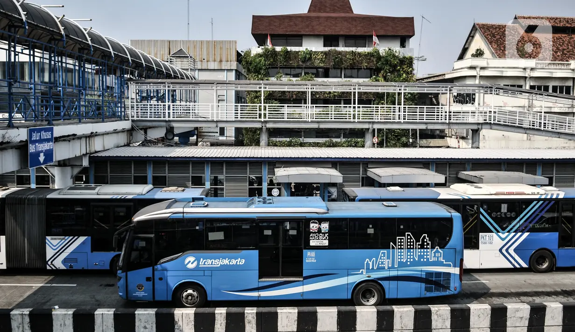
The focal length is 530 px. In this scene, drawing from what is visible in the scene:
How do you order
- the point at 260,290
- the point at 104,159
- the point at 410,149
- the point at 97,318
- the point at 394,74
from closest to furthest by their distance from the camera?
the point at 97,318 → the point at 260,290 → the point at 104,159 → the point at 410,149 → the point at 394,74

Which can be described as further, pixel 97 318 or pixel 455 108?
pixel 455 108

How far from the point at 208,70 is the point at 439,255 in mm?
48486

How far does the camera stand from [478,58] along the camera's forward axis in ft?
149

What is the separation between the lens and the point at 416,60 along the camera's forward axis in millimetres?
55062

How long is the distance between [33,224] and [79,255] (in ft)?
5.07

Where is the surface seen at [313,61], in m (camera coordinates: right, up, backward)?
(2.47, 9.81, -49.72)

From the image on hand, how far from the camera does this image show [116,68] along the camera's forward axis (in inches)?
1216

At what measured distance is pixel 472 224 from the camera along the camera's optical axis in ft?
50.8

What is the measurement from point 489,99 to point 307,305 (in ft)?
119

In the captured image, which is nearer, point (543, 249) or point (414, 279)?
point (414, 279)

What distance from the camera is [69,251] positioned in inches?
595

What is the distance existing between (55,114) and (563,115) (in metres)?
41.5

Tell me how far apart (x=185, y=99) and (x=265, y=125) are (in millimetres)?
22144

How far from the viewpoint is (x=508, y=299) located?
536 inches

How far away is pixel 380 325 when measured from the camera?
10.6 meters

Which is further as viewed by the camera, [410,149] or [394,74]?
[394,74]

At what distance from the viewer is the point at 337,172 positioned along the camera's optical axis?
1917 cm

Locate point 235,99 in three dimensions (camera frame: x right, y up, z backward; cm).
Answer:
(-538, 691, -5466)

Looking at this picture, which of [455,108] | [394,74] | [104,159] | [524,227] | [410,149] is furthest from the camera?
[394,74]

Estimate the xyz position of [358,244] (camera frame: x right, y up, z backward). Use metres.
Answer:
(1.69, -1.88, -12.64)

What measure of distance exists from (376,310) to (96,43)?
1978cm

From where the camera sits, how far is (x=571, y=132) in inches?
1220
